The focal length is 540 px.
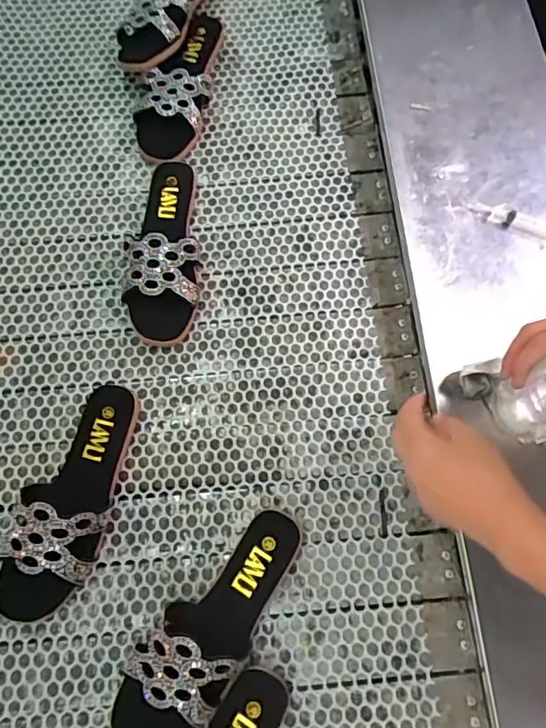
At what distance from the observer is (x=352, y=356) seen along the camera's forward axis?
636mm

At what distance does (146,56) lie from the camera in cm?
73.1

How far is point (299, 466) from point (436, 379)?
216 mm

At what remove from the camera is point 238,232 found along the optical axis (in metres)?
0.692

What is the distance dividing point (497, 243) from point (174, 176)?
410 millimetres

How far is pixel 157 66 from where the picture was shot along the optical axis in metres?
0.718

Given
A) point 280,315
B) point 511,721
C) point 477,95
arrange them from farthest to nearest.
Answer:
point 477,95 > point 280,315 > point 511,721

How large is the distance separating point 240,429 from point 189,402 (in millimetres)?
67

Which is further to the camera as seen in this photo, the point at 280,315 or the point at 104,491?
the point at 280,315

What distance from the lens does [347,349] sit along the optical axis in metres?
0.637

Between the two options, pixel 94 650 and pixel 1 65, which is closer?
pixel 94 650

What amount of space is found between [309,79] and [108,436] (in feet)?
1.833

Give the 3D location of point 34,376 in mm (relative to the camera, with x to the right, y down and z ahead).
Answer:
(-277, 14, 631)

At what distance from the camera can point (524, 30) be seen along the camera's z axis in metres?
0.764

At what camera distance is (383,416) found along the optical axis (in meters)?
0.614

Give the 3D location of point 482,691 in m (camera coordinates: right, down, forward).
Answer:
(0.202, 0.317, 0.527)

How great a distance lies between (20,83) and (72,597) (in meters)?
0.684

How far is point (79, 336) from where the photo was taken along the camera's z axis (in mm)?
647

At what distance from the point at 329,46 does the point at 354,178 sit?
0.229 metres

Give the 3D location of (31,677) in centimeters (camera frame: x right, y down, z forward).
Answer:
(-23.4, 30.4, 52.8)

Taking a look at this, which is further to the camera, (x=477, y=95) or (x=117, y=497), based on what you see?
(x=477, y=95)

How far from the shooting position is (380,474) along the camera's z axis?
1.942 feet

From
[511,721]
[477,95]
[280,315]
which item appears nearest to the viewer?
[511,721]
